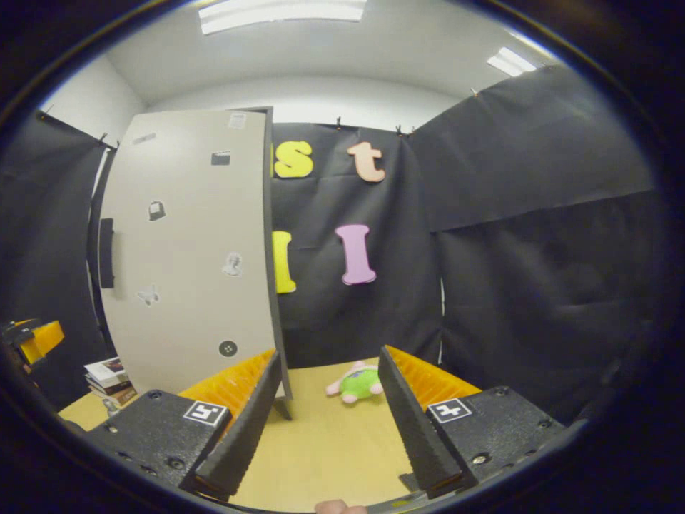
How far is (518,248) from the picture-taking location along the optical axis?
0.65 meters

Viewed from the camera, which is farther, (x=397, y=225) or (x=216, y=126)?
(x=397, y=225)

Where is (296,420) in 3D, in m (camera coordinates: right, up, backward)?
(-0.120, -0.532, -0.493)

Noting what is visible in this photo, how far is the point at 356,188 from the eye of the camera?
1054 millimetres

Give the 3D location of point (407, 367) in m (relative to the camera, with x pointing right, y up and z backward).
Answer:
(0.039, -0.071, -0.115)

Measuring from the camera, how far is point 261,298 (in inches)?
17.04

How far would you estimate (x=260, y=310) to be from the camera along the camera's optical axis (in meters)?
0.43

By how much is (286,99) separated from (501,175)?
4.144ft

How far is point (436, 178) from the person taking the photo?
0.98m

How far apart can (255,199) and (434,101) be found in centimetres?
167.0

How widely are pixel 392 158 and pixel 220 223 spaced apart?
996mm

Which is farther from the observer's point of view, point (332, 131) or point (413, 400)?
point (332, 131)

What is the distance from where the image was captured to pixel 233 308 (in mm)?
417

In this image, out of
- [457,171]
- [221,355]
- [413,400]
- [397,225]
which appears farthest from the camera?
[397,225]

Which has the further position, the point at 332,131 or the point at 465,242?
the point at 332,131

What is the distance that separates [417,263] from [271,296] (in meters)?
0.78

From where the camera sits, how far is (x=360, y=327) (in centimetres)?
99.8

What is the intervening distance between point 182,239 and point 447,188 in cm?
102.0

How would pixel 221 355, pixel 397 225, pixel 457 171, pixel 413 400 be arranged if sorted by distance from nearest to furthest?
1. pixel 413 400
2. pixel 221 355
3. pixel 457 171
4. pixel 397 225

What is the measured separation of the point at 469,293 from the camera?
863mm

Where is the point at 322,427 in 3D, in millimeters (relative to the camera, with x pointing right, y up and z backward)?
(-40, -527, -460)

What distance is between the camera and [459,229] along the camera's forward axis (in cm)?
89.6

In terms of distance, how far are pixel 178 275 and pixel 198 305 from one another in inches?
3.25
